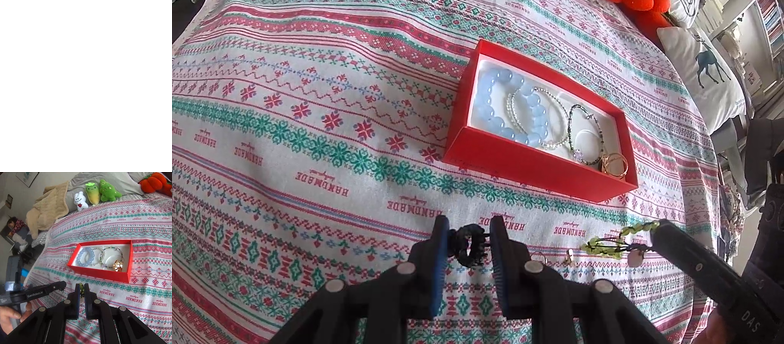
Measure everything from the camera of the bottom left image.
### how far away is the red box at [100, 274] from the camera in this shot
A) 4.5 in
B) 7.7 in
B

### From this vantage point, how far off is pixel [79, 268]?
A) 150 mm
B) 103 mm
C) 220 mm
C

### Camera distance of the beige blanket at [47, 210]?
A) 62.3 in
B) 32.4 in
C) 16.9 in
B

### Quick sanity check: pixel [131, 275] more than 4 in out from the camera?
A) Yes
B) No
A

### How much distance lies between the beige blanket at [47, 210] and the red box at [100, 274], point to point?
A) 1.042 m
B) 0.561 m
A

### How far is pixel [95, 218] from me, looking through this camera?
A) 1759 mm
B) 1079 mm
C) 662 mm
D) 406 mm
D

